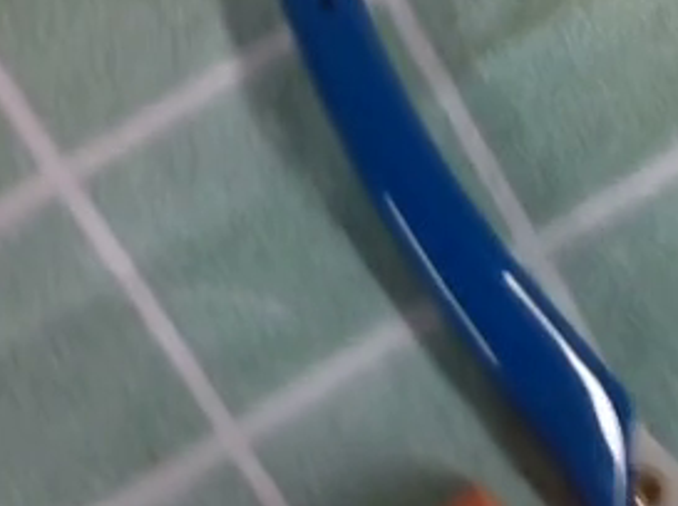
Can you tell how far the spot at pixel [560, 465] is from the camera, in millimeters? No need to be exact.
about 200 millimeters
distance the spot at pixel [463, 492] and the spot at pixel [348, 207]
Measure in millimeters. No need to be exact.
about 43 millimeters
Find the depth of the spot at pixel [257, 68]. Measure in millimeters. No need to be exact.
about 199 millimeters
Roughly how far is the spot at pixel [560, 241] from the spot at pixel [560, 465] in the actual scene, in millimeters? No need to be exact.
about 30 millimeters
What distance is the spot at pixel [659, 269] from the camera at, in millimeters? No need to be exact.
about 205 millimeters
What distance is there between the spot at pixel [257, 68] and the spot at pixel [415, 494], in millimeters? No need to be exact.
about 61 millimeters
